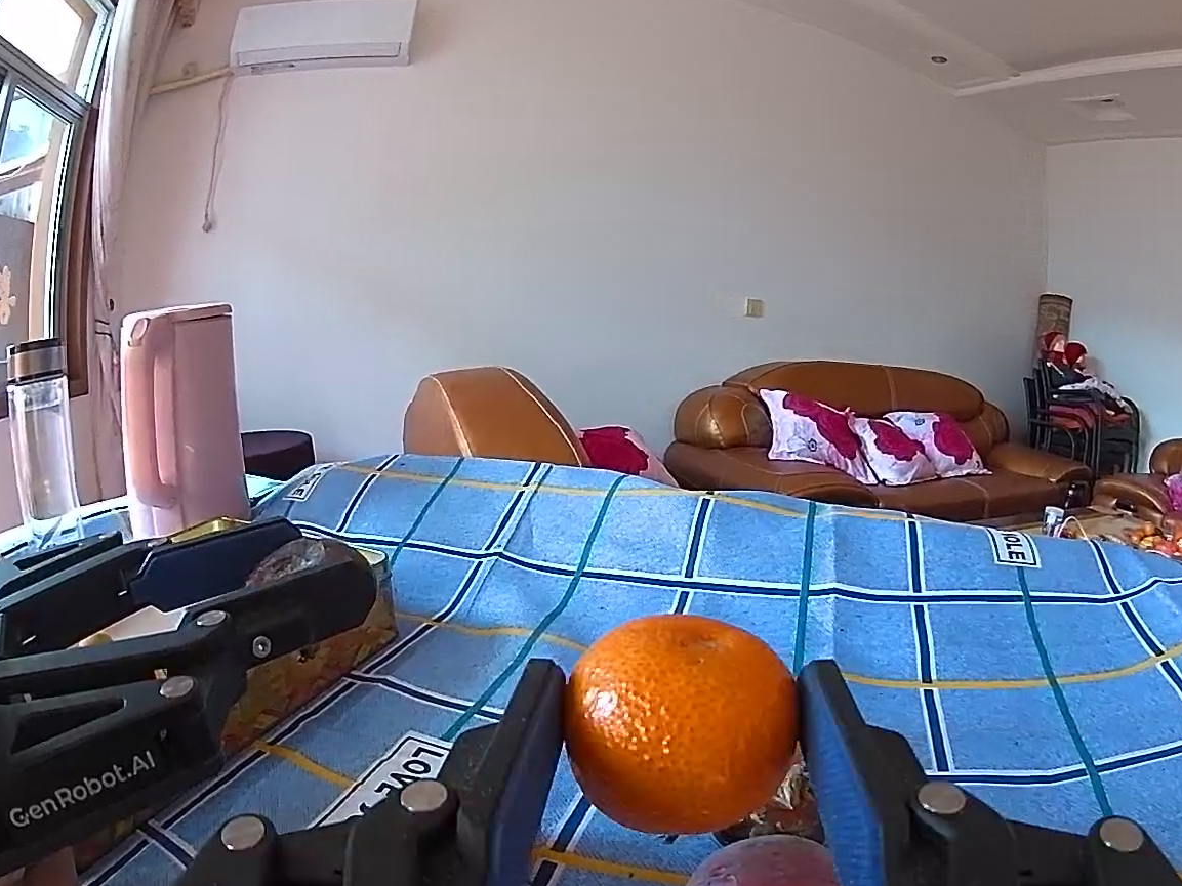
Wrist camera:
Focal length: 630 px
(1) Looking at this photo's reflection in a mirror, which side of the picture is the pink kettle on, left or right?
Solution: Right.
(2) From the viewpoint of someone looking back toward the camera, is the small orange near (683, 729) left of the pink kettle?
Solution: Yes.
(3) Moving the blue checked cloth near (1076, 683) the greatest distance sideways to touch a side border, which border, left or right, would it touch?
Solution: Left.
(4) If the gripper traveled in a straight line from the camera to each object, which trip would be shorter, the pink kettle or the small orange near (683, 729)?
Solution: The small orange.
